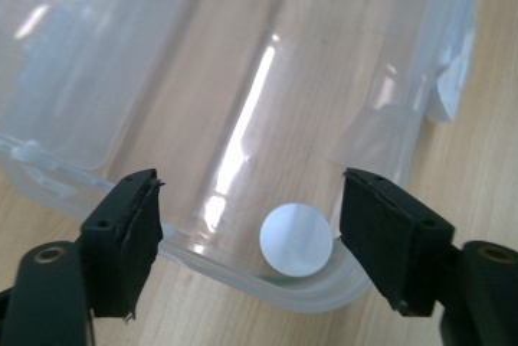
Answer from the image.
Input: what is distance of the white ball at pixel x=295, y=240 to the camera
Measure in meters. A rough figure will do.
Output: 0.22 m or so.
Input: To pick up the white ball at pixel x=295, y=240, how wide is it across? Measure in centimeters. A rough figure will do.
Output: 5 cm or so.
